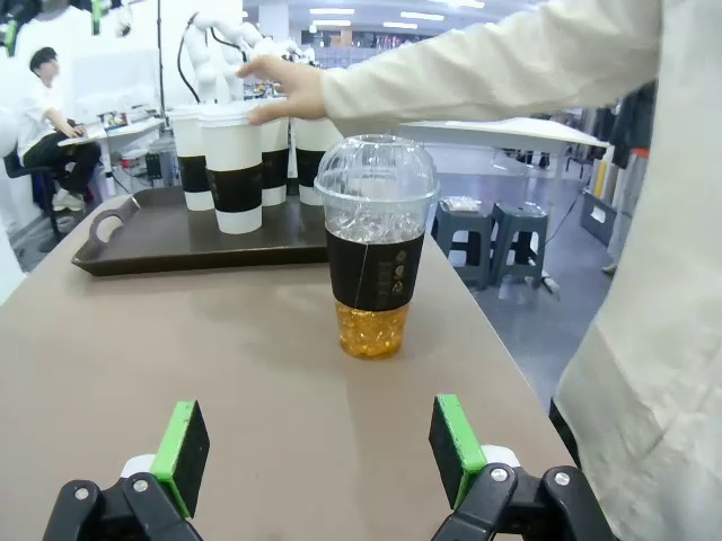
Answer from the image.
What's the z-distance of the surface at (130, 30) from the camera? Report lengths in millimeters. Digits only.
1898
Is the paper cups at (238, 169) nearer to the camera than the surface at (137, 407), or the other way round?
surface at (137, 407)
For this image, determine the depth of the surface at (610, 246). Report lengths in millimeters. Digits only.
2572
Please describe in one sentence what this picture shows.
A person in a light-coloured long-sleeved garment reaches towards white cups with black sleeves on a dark tray, while a clear plastic cup with a domed lid stands on the table in front of a robotic gripper.
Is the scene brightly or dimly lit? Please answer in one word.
Brightly
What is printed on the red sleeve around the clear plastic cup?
The sleeve is black, not red, with small light markings.
